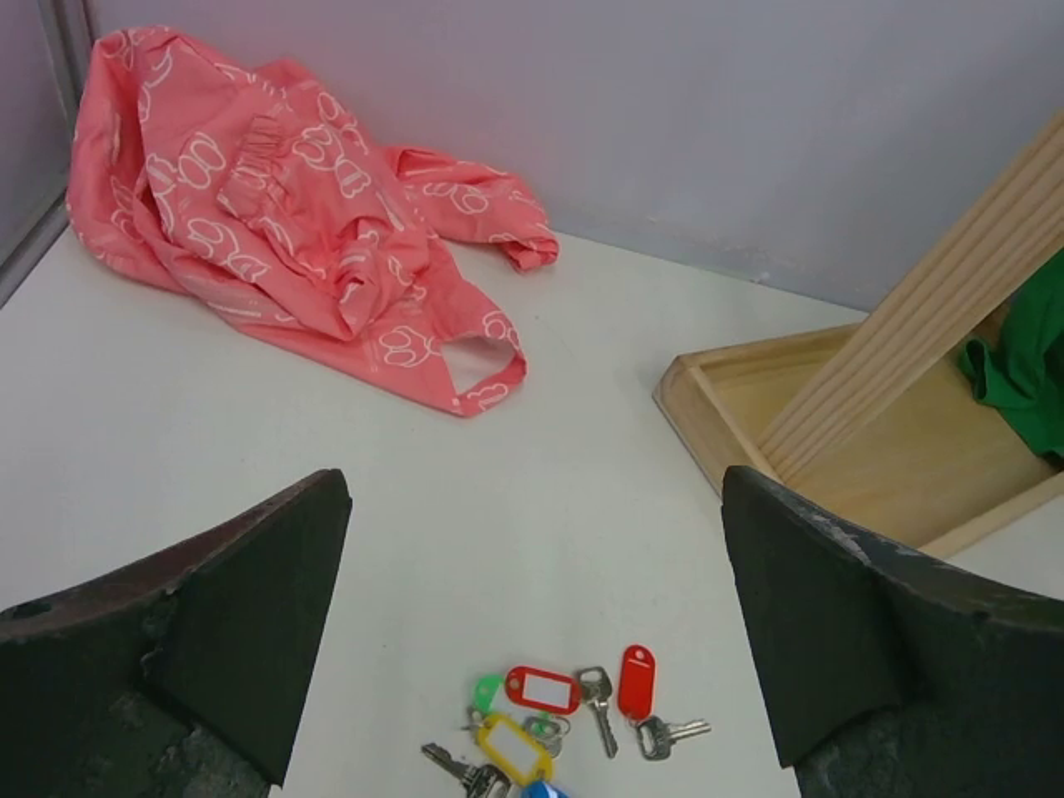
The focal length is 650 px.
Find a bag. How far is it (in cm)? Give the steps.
Location: (285, 218)
Edges: (78, 116), (473, 285)
Size in pixels = √((473 − 78)² + (285 − 116)²) = 430 px
Actual size ≈ 33.0 cm
Depth = focal length × actual size ÷ size in pixels = 650 × 33.0 ÷ 430 = 49.9 cm
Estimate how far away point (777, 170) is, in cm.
68.8
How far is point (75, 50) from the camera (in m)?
0.559
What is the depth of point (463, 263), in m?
0.627
